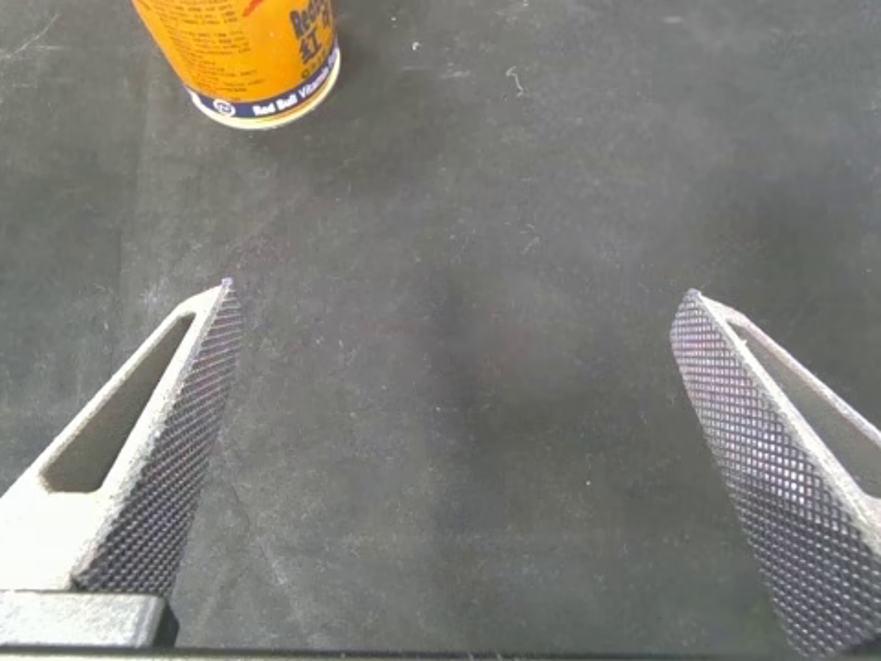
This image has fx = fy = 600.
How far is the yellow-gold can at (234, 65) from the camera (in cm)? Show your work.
Real size ≈ 6.3 cm
Opposite edges: (169, 65), (340, 65)
Size in pixels = 340 - 169 = 171 px
Distance = focal length · real size / size in pixels = 600 · 6.3 / 171 = 22.1 cm
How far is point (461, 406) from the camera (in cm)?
19.4
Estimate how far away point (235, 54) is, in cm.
20.1
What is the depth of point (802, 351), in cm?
19.0
